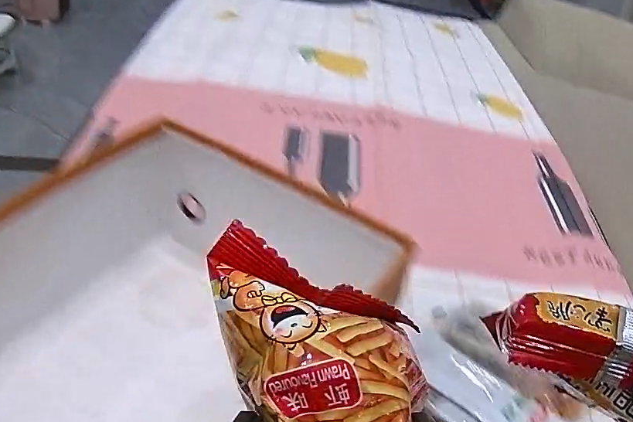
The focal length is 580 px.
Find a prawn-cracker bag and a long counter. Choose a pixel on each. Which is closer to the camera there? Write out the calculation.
Prawn-cracker bag: at (330, 384), depth: about 12.9 cm
Long counter: at (415, 52), depth: about 88.5 cm
Comparison: 12.9 < 88.5
Closer: prawn-cracker bag
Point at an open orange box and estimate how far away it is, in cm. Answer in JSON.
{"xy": [28, 330], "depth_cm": 37.1}
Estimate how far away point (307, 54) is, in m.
0.798
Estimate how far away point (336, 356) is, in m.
0.131
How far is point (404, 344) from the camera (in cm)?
14.3
